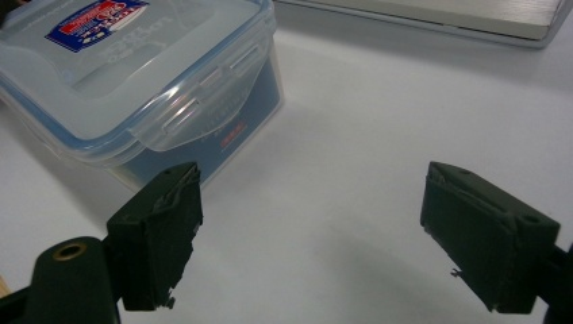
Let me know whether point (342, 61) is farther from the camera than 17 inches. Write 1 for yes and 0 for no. 0
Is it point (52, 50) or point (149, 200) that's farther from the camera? Point (52, 50)
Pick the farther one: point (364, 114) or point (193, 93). Point (364, 114)
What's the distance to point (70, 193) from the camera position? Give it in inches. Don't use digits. Eight inches
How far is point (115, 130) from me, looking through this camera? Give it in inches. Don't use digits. Five inches
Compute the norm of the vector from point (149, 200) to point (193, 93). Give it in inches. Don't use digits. Three inches
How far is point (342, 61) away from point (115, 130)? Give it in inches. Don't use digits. Seven inches
